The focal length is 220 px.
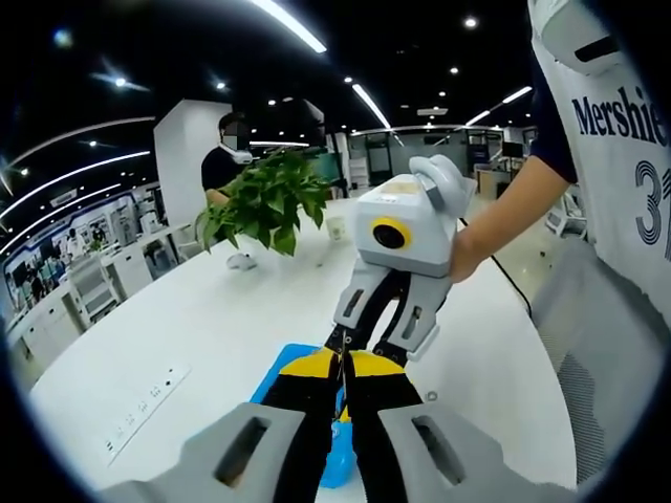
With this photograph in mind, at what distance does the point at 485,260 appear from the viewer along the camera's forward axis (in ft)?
1.600

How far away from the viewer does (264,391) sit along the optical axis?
205 mm

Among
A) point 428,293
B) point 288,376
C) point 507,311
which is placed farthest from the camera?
point 507,311

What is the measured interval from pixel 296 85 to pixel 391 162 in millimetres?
3293

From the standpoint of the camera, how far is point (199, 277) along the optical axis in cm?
67.8

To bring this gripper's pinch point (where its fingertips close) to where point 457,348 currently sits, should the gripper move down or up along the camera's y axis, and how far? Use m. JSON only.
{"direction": "down", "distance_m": 0.083}

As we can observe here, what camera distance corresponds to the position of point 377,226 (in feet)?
0.470

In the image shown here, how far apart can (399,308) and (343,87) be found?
4.456 m

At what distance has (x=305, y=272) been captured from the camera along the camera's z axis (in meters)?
0.593

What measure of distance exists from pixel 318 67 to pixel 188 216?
302.1cm

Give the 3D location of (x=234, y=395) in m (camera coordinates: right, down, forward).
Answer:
(-0.149, 0.203, 0.241)

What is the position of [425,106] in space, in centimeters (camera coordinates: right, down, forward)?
(212.7, -361.7, 426.1)

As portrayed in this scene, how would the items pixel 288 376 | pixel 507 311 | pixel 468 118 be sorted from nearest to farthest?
pixel 288 376
pixel 507 311
pixel 468 118

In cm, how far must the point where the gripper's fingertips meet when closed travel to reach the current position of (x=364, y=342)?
5.6

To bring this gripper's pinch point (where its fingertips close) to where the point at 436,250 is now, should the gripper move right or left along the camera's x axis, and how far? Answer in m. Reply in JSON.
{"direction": "right", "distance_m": 0.062}

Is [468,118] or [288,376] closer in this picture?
[288,376]

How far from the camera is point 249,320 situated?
418 mm

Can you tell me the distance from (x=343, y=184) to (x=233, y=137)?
3.232 ft

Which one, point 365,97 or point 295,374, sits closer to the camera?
point 295,374

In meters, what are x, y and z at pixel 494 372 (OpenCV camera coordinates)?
(0.209, 0.160, 0.209)

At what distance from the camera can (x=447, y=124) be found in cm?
467.6

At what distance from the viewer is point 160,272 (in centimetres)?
260.4

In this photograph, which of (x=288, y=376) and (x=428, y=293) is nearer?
(x=288, y=376)

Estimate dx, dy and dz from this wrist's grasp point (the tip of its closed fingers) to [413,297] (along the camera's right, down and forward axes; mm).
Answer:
(53, -25, 43)

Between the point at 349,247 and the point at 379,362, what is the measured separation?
2.046 ft

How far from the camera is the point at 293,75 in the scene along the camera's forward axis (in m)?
2.614

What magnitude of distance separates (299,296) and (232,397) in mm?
280
